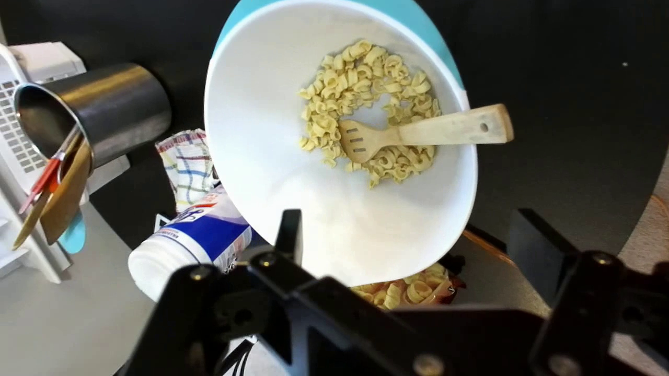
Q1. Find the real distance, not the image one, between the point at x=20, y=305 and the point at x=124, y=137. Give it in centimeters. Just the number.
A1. 56.5

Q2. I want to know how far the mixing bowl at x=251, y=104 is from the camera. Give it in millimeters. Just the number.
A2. 437

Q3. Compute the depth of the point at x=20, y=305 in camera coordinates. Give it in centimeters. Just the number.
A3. 83.5

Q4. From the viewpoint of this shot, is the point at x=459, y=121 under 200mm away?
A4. no

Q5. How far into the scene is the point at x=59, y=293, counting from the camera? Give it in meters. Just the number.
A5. 0.897

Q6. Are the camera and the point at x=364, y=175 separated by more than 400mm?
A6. yes

